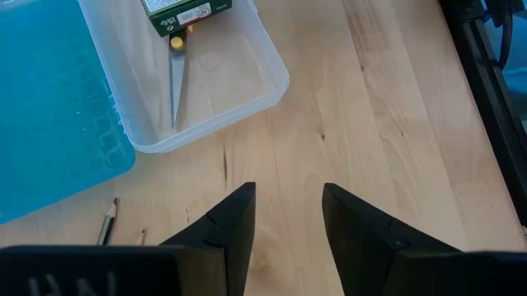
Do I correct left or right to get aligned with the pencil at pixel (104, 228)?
Left.
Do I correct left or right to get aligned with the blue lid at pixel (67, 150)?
Left.
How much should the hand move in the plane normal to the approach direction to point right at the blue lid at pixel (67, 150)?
Left 181 millimeters and down 22 millimeters.
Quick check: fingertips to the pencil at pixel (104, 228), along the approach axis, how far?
About 85 millimeters.
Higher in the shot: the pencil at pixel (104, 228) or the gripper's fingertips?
The gripper's fingertips.
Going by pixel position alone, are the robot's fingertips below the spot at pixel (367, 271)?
No.
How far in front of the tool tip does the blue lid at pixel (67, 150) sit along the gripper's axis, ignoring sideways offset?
About 115 millimeters.
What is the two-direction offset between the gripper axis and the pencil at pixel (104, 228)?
Left 143 millimeters and down 80 millimeters.
